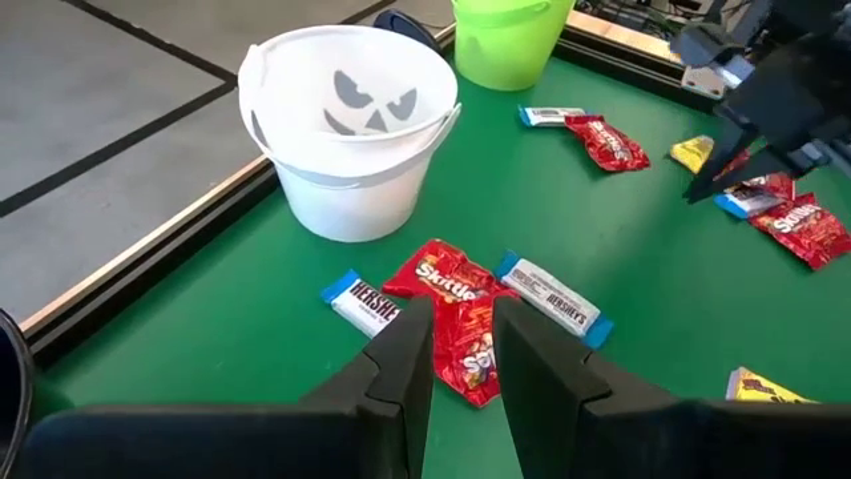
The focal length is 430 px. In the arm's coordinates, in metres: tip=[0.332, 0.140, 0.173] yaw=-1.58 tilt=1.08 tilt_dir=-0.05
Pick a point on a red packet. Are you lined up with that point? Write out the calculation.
Red packet: pixel (459, 313)
Where the gripper would land if lowered vertically: below the image
Error right in the image: about 0.024 m
Error up in the image: about 0.107 m
Image right, in the arm's axes = (cos(yaw), sin(yaw)) = (cos(-1.58), sin(-1.58)) = (-0.009, -1.000)
Image up, in the arm's axes = (-sin(yaw), cos(yaw)) = (1.000, -0.009)
Move = error right * image right + error up * image up = 0.024 * (-0.009, -1.000) + 0.107 * (1.000, -0.009) = (0.107, -0.025) m
Target = tip + move = (0.332, 0.140) + (0.107, -0.025) = (0.439, 0.115) m
Distance to move = sqrt(0.107^2 + (-0.025)^2) = 0.110 m
Lined up (within 0.02 m)? 0.110 >= 0.02, so no
